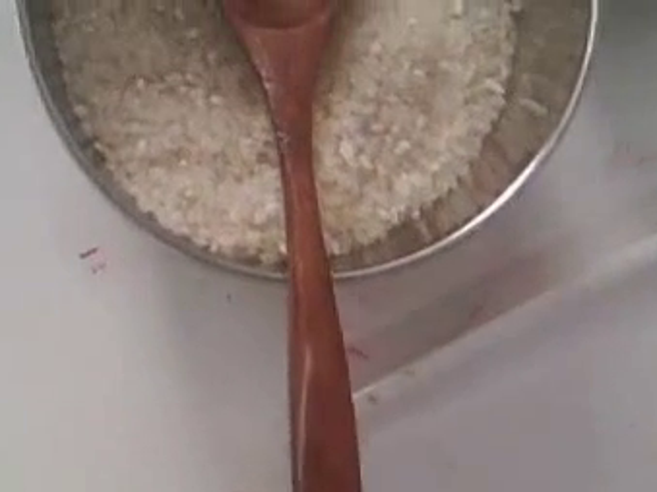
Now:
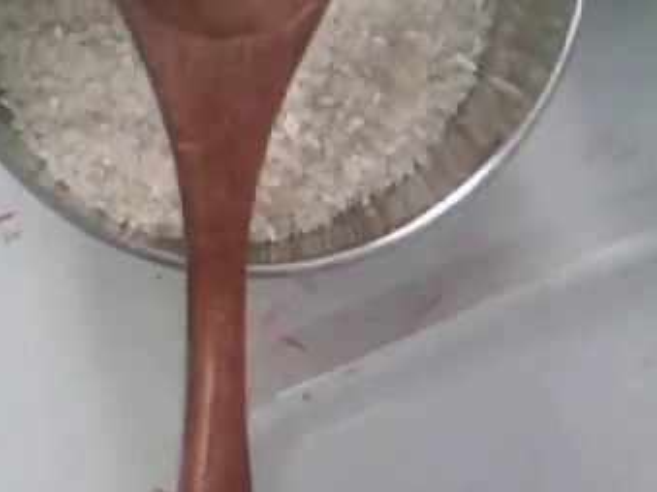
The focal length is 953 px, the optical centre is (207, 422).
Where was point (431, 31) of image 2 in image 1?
[462, 61]
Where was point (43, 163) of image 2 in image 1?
[133, 198]
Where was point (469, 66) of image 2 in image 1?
[498, 89]
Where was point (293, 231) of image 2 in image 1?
[354, 245]
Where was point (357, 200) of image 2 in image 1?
[408, 214]
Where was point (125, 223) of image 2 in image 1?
[206, 246]
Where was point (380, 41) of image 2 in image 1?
[419, 73]
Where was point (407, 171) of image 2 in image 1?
[451, 185]
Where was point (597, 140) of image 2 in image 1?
[618, 151]
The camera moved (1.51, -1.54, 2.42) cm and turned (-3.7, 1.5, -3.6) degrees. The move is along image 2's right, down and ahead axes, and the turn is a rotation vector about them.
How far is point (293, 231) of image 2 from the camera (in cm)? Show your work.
Same point in image 1: (354, 245)
Lens distortion: small
With the camera's turn undone = (354, 245) rotated by (3.7, -1.5, 3.6) degrees = (343, 190)
Disparity in x = 343 − 293 = 50 px
Pixels from centre = 343 − 207 = 136 px
Depth = (focal length × move right − pixels from centre × move ahead) ÷ disparity = (953 × 1.51 − 136 × 2.42) ÷ 50 = (1439.03 − 329.12) ÷ 50 = 1109.91 ÷ 50 = 22.2 cm
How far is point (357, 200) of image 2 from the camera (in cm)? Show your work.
Same point in image 1: (408, 214)
Lens distortion: small
With the camera's turn undone = (408, 214) rotated by (3.7, -1.5, 3.6) degrees = (400, 162)
Disparity in x = 400 − 357 = 43 px
Pixels from centre = 400 − 207 = 193 px
Depth = (focal length × move right − pixels from centre × move ahead) ÷ disparity = (953 × 1.51 − 193 × 2.42) ÷ 43 = (1439.03 − 467.06) ÷ 43 = 971.97 ÷ 43 = 22.6 cm
